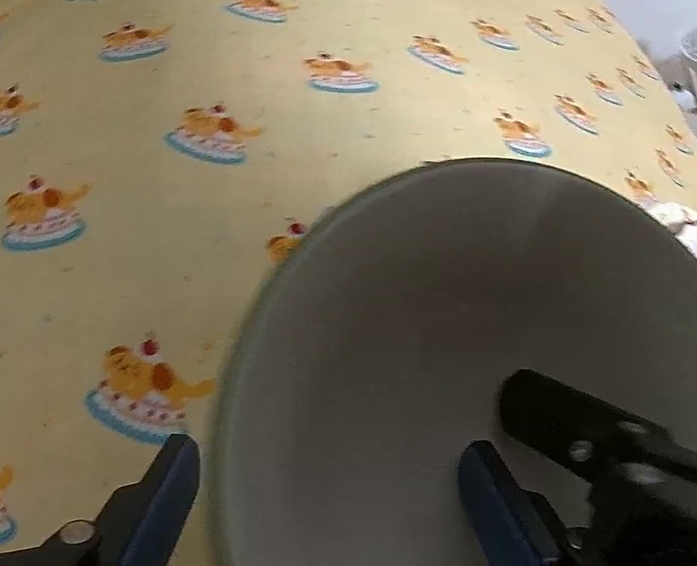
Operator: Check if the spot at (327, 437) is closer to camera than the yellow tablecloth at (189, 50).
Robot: yes
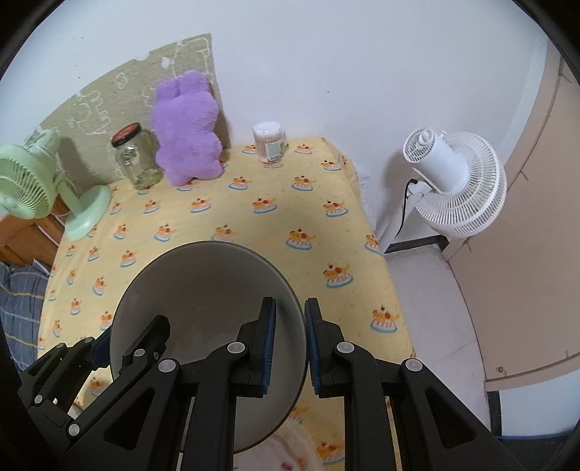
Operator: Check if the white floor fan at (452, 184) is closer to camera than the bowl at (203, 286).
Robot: no
